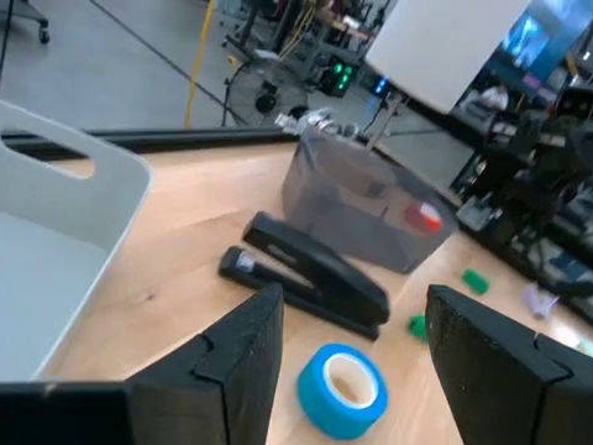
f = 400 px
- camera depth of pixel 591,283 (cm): 65.0
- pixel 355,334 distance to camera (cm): 35.9
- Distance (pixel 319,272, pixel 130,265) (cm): 14.7
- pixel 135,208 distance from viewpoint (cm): 28.3
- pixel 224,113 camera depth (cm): 323.2
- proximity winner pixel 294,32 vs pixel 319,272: pixel 319,272
